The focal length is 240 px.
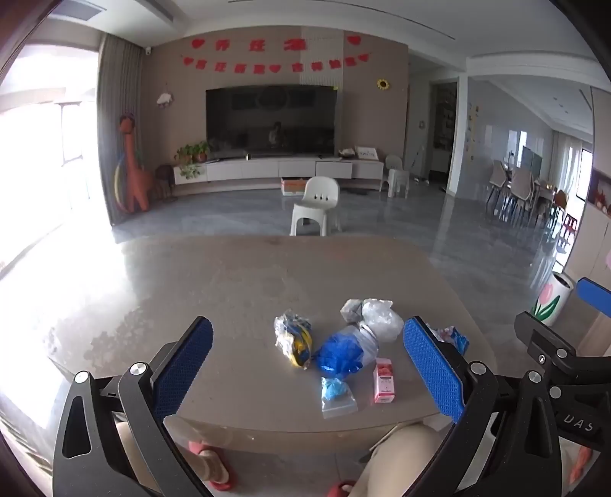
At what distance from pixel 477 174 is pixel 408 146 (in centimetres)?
159.0

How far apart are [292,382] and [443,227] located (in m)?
2.381

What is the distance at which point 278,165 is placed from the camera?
9.048 feet

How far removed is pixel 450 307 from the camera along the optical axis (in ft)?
1.846

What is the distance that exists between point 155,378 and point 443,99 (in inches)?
206.05

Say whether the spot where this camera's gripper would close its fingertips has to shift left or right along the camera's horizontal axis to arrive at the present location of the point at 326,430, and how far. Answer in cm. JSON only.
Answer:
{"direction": "right", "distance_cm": 3.1}

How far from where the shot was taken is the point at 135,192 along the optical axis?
232.2cm

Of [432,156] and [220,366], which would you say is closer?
[220,366]

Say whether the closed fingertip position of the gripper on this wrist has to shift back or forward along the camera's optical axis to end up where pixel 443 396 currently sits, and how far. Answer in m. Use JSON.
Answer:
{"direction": "back", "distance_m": 0.064}

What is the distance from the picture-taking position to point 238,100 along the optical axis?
93.15 inches

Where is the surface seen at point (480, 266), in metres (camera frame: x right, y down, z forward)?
(1.415, 0.078, 1.547)

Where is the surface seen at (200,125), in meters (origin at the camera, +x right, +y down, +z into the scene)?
(-1.389, -1.707, 2.488)

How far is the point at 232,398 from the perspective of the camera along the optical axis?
0.345m

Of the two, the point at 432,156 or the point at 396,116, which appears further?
the point at 432,156

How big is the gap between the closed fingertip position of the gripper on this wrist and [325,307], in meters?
0.454

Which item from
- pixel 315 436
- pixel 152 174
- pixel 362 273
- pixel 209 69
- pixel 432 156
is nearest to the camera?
pixel 315 436

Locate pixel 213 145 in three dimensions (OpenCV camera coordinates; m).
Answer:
(-1.199, -1.418, 2.600)

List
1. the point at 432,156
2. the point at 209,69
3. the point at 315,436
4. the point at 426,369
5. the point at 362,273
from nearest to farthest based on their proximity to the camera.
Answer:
1. the point at 426,369
2. the point at 315,436
3. the point at 362,273
4. the point at 209,69
5. the point at 432,156

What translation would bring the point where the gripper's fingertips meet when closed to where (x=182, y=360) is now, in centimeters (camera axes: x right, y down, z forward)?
(-4.9, 0.6, -5.3)

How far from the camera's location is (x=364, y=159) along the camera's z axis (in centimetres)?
290.5

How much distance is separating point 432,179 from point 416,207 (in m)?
2.169

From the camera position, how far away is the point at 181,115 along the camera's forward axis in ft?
7.784

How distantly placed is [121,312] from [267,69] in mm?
3103

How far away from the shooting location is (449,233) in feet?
6.787

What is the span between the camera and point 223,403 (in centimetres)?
33.4

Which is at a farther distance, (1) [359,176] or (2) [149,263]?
(1) [359,176]

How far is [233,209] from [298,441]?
7.939 ft
